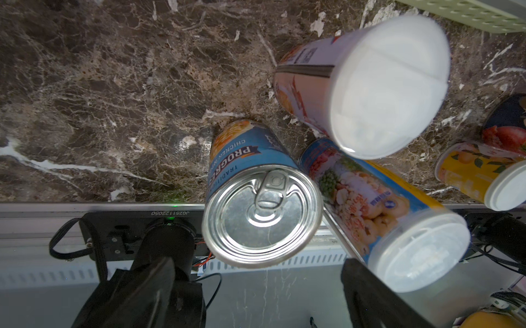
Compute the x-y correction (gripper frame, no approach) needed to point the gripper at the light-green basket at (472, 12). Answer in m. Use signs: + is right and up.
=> +0.238, +0.136
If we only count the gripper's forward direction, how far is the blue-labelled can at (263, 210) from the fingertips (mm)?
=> 38
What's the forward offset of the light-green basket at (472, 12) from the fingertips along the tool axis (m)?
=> 0.189
